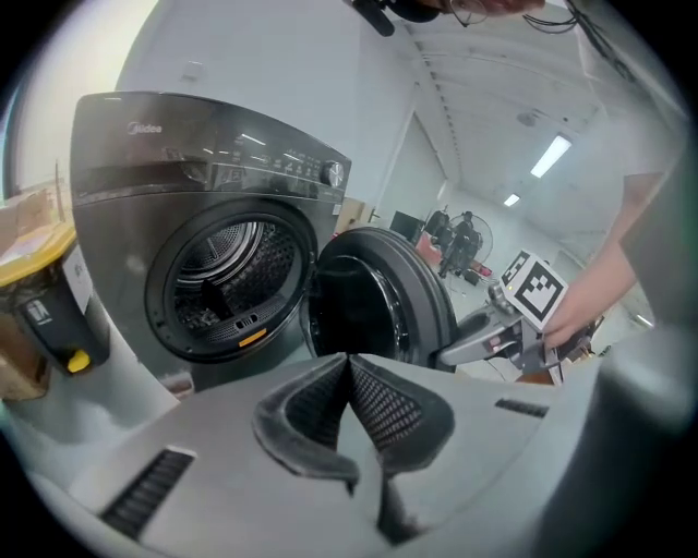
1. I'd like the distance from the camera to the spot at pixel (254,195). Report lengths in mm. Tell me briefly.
The camera sees the spot at pixel (254,195) at a depth of 261 millimetres.
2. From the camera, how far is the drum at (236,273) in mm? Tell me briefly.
The drum at (236,273) has a depth from the camera of 610 millimetres.
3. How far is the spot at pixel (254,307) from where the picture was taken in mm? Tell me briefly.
The depth of the spot at pixel (254,307) is 514 millimetres.
